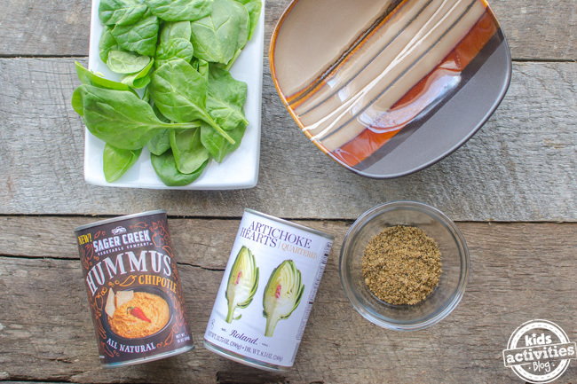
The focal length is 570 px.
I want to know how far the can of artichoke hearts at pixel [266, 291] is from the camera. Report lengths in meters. 0.421 meters
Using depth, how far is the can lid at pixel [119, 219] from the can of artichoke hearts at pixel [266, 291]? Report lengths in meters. 0.121 meters
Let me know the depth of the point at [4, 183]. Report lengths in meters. 0.500 meters
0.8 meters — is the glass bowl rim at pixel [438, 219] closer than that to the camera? yep
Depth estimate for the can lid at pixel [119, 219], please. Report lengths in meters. 0.422 meters
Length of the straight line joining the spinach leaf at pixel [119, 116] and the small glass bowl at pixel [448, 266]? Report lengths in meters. 0.286 meters
